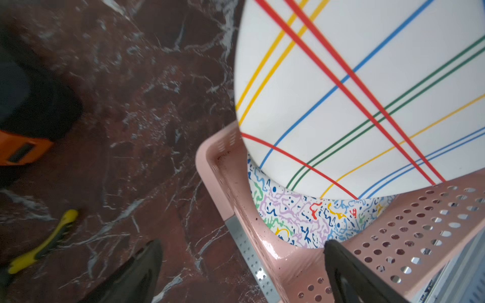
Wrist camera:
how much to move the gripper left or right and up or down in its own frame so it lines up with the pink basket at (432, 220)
22.8 cm right; 7.3 cm down.

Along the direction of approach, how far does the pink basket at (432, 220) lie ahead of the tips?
~8.4 cm.

